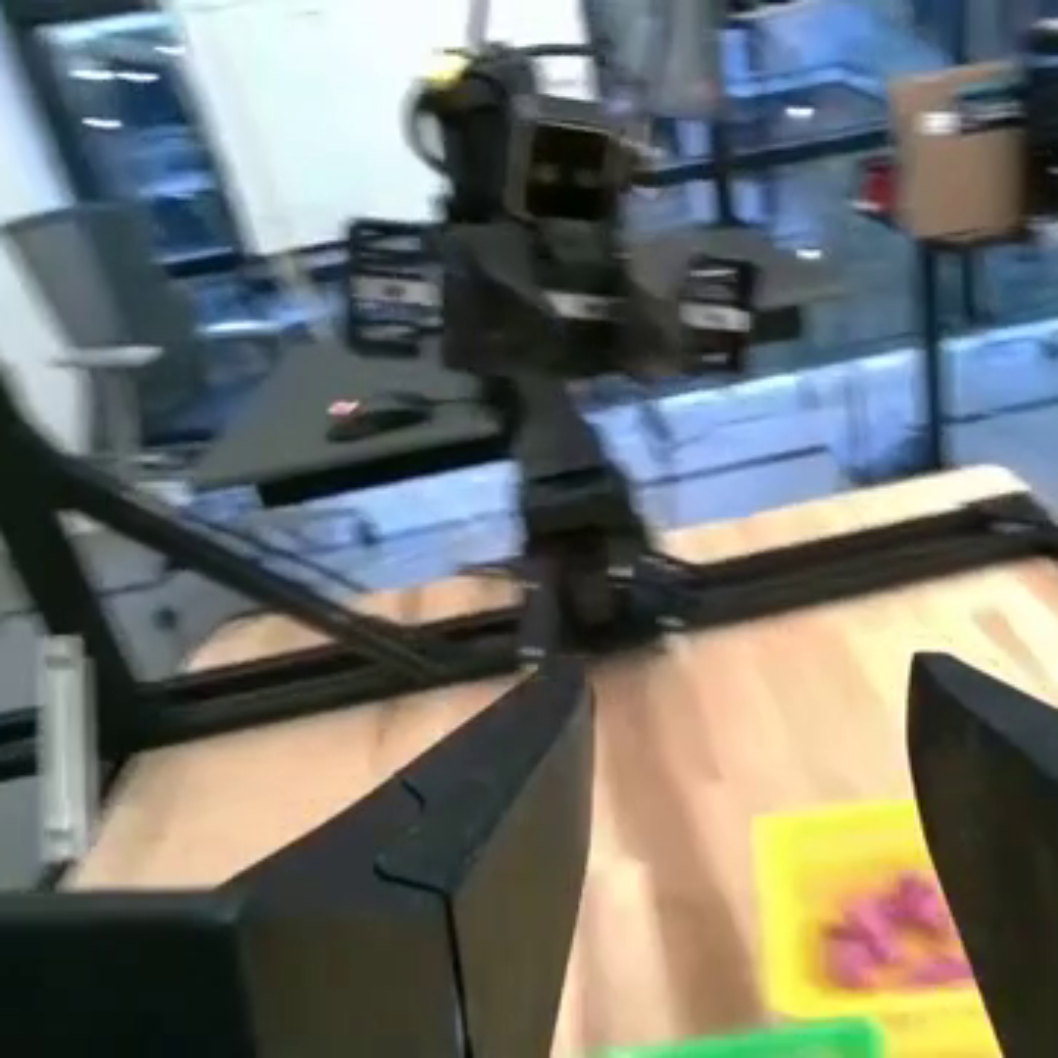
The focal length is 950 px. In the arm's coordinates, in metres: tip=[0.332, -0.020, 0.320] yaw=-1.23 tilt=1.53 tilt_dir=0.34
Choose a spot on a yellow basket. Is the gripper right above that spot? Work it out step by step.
Yellow basket: pixel (894, 880)
Going straight down, the gripper lands: below the image
Gap right in the image ≈ 0.055 m
Gap up in the image ≈ 0.270 m
Image right, in the arm's axes = (cos(yaw), sin(yaw)) = (cos(-1.23), sin(-1.23)) = (0.334, -0.942)
Image up, in the arm's axes = (-sin(yaw), cos(yaw)) = (0.942, 0.334)
Move = gap right × image right + gap up × image up = 0.055 × (0.334, -0.942) + 0.270 × (0.942, 0.334) = (0.273, 0.038) m
Target = tip + move = (0.332, -0.020) + (0.273, 0.038) = (0.605, 0.018) m
Distance to move = √(0.273² + 0.038²) = 0.276 m
Lined up (within 0.02 m)? 0.276 ≥ 0.02, so no
